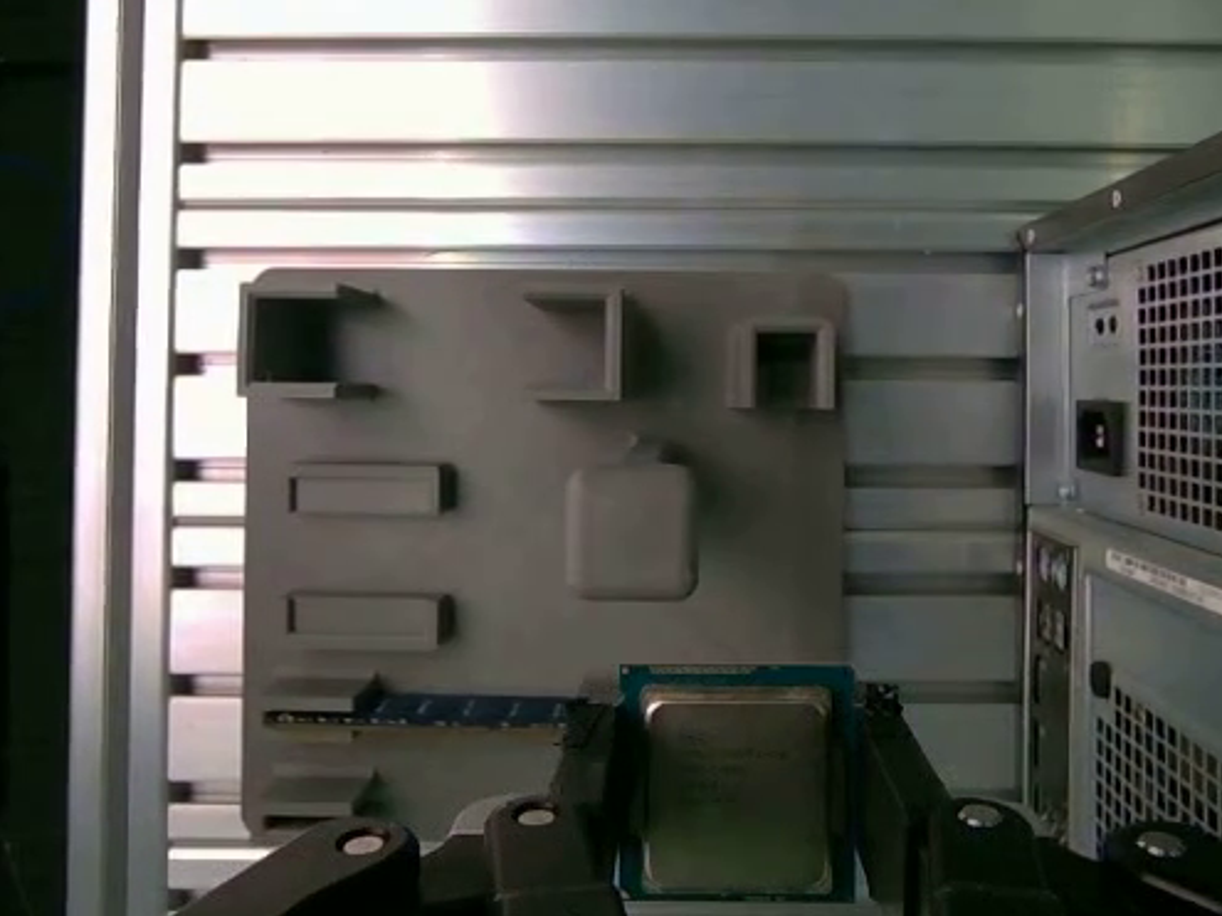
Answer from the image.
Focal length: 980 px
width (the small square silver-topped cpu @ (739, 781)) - 2.8 centimeters.
